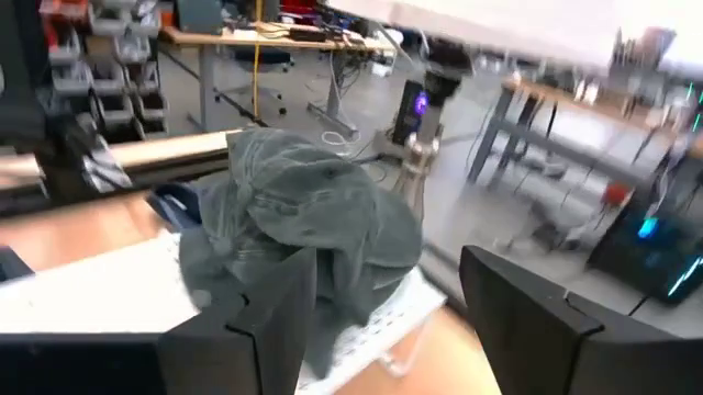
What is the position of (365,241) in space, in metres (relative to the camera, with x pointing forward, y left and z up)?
(0.276, -0.009, -0.033)

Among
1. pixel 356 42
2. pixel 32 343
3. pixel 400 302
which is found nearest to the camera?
pixel 32 343

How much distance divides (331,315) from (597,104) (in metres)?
2.472

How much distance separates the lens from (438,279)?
54.5 centimetres

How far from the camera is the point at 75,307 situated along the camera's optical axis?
0.274 m

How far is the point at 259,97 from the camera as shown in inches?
134.38

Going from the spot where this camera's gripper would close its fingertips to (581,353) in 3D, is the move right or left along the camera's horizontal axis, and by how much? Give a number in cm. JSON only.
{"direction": "right", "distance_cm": 2.7}

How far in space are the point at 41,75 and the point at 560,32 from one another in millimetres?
607

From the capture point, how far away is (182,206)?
0.567m

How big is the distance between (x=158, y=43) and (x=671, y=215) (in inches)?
116.29

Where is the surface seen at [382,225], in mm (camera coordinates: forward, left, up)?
(317, -26, -23)

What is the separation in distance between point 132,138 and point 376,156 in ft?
5.626

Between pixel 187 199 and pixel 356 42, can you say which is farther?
pixel 356 42

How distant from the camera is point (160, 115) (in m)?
2.110

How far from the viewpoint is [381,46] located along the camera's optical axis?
2.879 meters

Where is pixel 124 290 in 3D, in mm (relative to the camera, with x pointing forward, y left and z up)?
(295, 192, -76)

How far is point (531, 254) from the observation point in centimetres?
209.4

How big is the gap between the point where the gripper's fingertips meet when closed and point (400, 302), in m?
0.245

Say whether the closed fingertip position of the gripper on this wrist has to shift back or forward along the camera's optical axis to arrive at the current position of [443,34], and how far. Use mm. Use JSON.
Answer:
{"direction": "forward", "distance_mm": 125}

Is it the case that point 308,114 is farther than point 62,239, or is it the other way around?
point 308,114

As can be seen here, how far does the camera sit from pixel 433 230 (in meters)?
2.183

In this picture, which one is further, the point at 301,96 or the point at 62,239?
the point at 301,96

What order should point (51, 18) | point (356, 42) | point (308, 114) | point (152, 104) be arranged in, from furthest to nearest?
point (308, 114), point (356, 42), point (152, 104), point (51, 18)

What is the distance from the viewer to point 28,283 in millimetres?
285

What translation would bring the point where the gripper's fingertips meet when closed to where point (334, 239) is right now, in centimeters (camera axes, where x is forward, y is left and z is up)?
(14.2, 2.4, -0.9)

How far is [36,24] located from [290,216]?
0.467 metres

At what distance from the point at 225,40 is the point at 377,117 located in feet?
5.930
